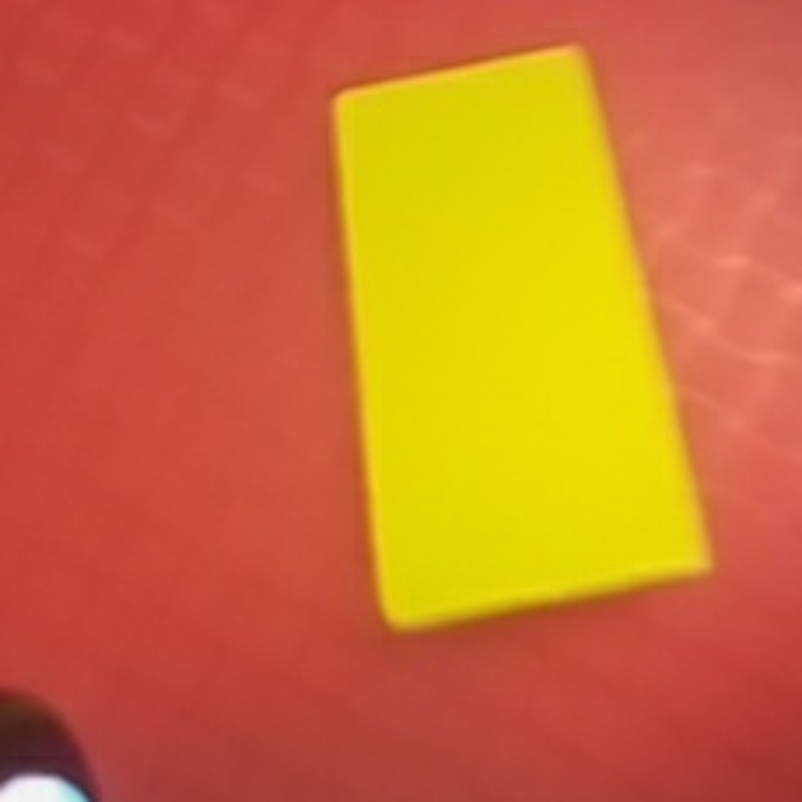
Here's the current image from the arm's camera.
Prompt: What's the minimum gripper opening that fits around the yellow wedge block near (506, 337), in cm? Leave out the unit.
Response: 3

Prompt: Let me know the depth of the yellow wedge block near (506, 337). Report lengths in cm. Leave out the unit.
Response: 11

